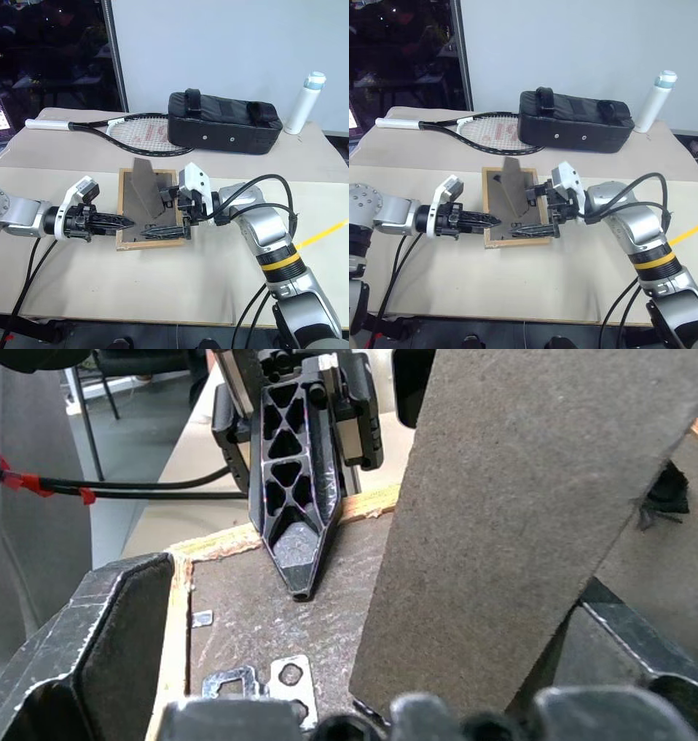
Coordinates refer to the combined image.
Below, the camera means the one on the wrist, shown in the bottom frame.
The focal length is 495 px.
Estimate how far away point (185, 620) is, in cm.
13.4
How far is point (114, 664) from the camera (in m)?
0.068
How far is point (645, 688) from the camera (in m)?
0.060
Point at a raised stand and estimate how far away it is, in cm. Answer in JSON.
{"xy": [524, 481], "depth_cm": 7.5}
